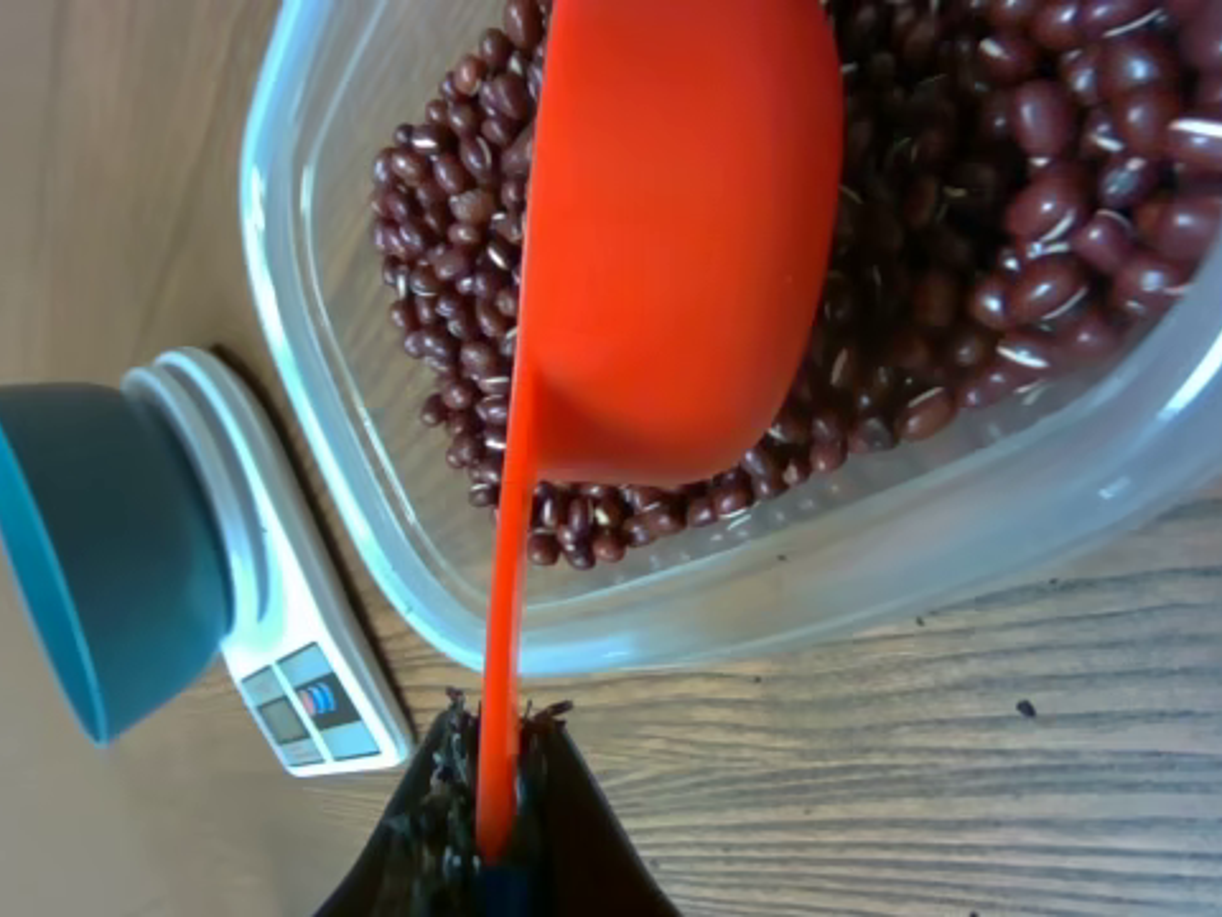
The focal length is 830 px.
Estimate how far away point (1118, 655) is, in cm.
13.4
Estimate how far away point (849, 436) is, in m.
0.119
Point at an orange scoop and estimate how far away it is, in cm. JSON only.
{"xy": [688, 143], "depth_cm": 8.5}
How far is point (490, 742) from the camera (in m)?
0.075
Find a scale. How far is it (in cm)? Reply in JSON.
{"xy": [299, 653], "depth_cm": 36.7}
